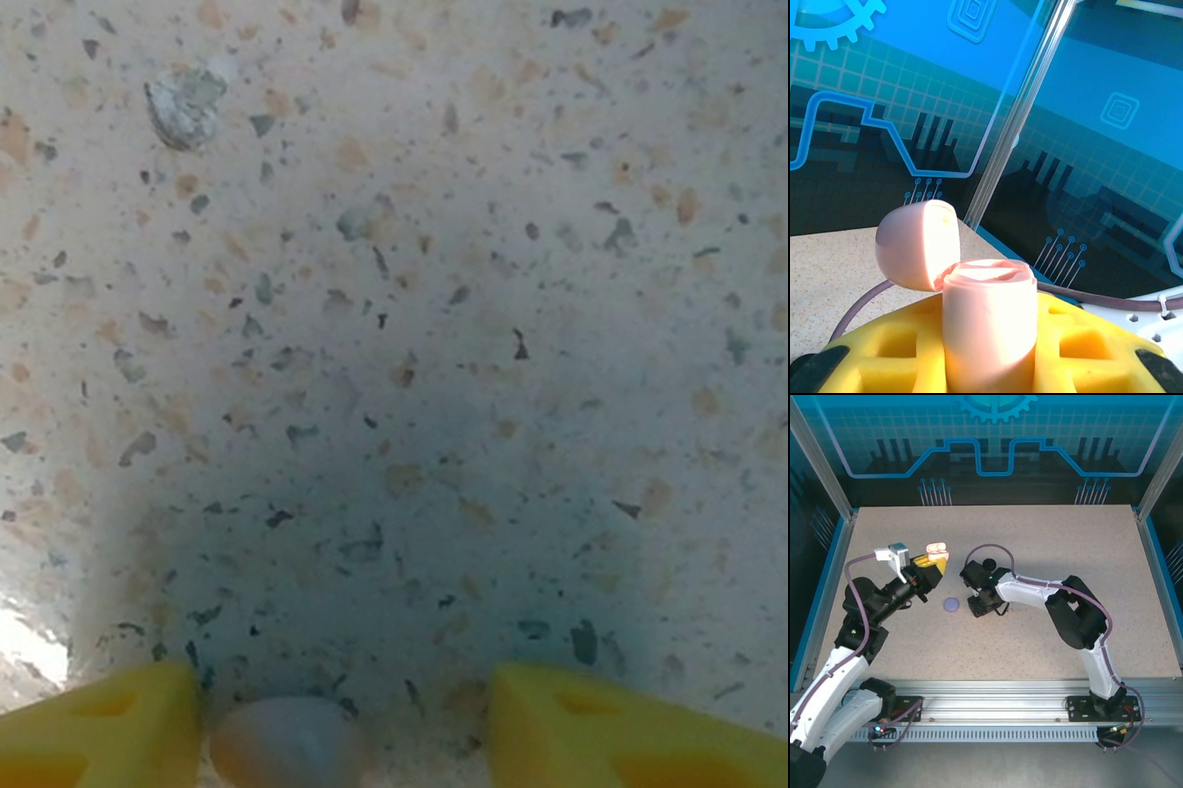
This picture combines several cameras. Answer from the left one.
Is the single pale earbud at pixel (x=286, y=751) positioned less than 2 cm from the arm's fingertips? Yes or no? Yes.
